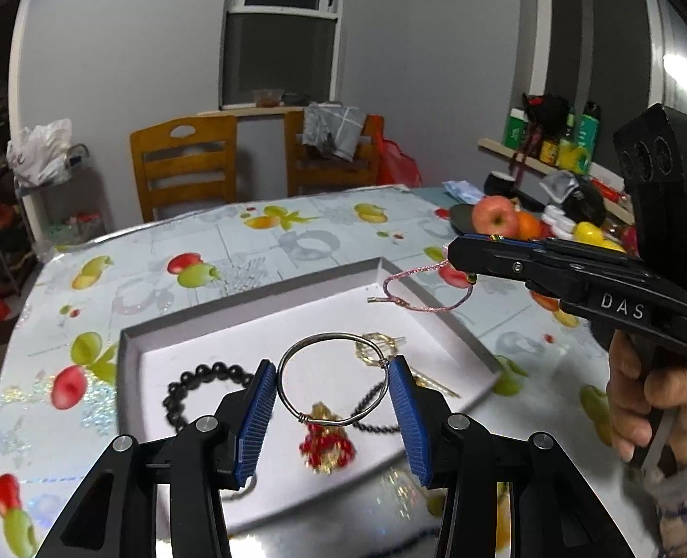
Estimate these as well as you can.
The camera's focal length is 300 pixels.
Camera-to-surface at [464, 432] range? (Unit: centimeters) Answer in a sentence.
Its depth is about 6.9 cm.

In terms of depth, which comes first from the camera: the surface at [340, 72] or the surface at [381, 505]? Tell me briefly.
Going with the surface at [381, 505].

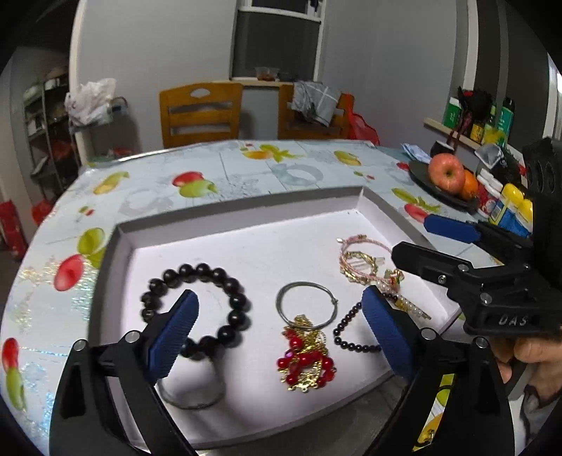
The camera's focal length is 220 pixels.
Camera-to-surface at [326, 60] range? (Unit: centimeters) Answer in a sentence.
Its depth is about 97.6 cm.

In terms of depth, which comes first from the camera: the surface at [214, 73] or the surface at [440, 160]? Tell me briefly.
Going with the surface at [440, 160].

